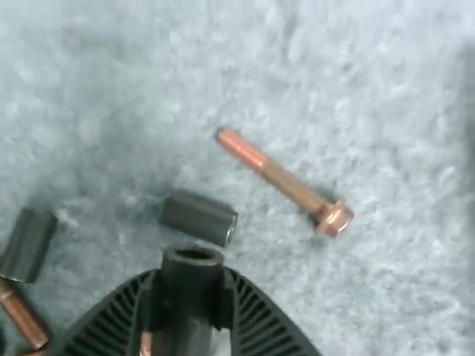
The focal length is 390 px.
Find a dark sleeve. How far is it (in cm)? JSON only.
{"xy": [187, 301], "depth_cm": 11.3}
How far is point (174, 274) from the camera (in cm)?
11.3
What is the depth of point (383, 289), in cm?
17.5
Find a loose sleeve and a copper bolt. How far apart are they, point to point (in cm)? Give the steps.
Loose sleeve: at (199, 218), depth ≈ 17.5 cm
Copper bolt: at (280, 181), depth ≈ 18.2 cm
Difference in the image plane ≈ 4.2 cm
Depth difference = 18.2 - 17.5 = 0.7 cm
Straight-line distance = sqrt(difference in the image plane^2 + depth difference^2) = sqrt(4.2^2 + 0.7^2) = 4.3 cm
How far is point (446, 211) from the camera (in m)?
0.179
